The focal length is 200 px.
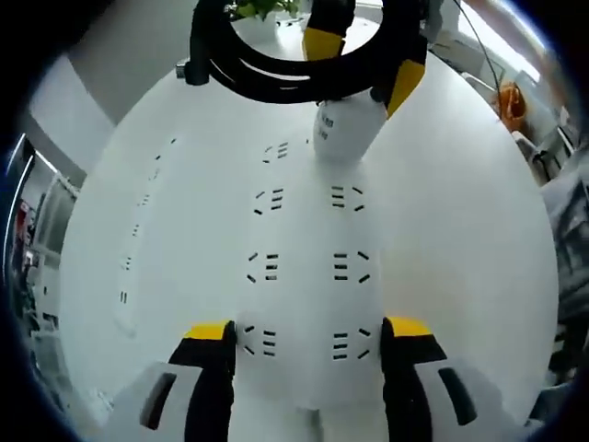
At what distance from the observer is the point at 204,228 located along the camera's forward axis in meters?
0.163

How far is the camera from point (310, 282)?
108mm

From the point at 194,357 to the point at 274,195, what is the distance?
4.40 inches

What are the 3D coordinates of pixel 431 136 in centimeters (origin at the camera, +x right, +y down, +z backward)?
(15.3, -11.3, -17.4)

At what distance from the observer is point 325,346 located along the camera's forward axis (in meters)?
0.096

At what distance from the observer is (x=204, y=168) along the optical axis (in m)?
0.190

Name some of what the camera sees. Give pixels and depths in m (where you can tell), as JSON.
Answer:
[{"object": "charger", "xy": [346, 129], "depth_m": 0.098}, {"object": "potted plant", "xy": [267, 8]}, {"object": "white desk", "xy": [479, 231]}, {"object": "white power strip", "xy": [308, 276], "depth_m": 0.109}]

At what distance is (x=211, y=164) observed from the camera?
191 mm

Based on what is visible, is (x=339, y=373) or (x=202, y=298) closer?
(x=339, y=373)

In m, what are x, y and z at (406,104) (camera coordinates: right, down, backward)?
(0.143, -0.176, -0.199)

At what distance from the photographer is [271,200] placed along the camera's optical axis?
13.5cm

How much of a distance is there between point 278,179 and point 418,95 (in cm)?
27.4

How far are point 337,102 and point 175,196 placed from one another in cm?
19.1

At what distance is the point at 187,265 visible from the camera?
15.2cm

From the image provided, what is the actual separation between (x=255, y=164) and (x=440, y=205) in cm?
18.1

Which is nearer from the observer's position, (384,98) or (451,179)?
(384,98)

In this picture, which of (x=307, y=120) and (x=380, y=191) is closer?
(x=380, y=191)

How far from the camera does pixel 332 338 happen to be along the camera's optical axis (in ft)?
0.319
